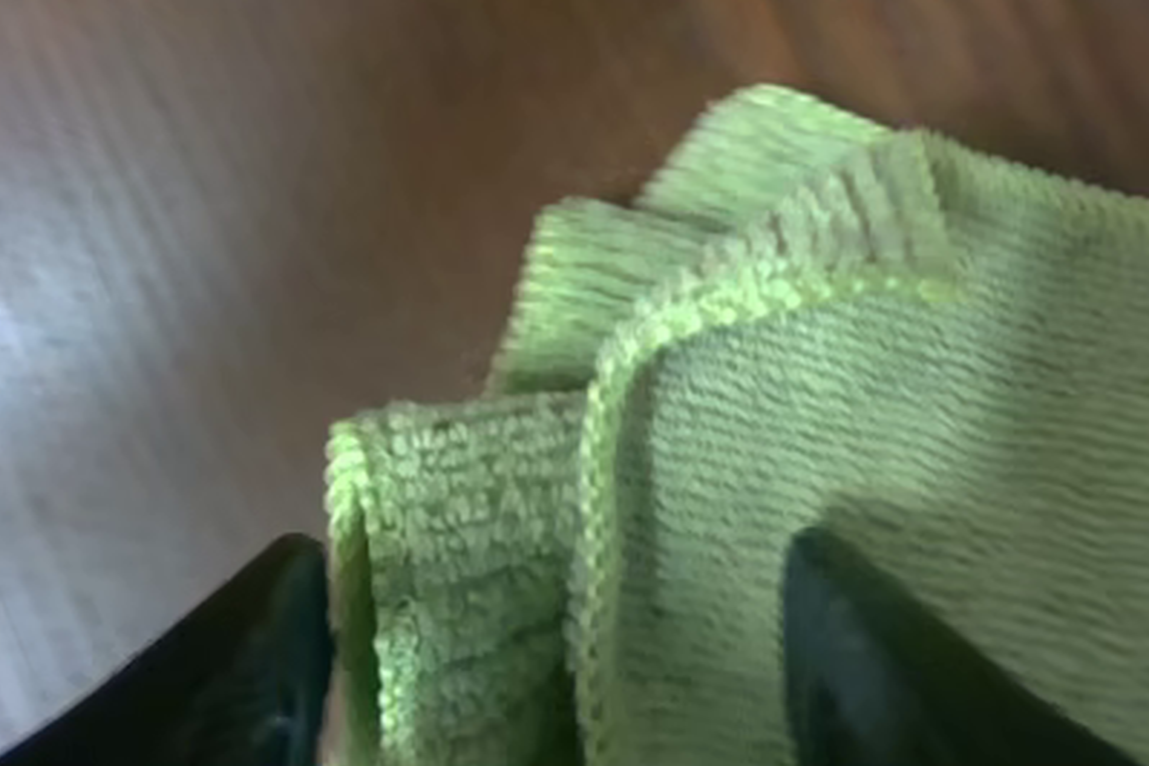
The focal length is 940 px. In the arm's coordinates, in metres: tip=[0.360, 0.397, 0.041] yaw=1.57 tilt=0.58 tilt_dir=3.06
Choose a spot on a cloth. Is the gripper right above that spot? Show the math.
Cloth: at (1107, 398)
Spot straight below the gripper: (538, 588)
Gap right in the picture: about 0.080 m
Gap up in the picture: about 0.022 m
Picture right, in the arm's axes = (cos(yaw), sin(yaw)) = (cos(1.57), sin(1.57)) = (0.001, 1.000)
Picture up, in the arm's axes = (-sin(yaw), cos(yaw)) = (-1.000, 0.001)
Move = gap right * picture right + gap up * picture up = 0.080 * (0.001, 1.000) + 0.022 * (-1.000, 0.001) = (-0.022, 0.080) m
Goal = tip + move = (0.360, 0.397) + (-0.022, 0.080) = (0.338, 0.477) m
Length of the move = sqrt((-0.022)^2 + 0.080^2) = 0.083 m
Lined up (within 0.02 m)? 0.083 >= 0.02, so no
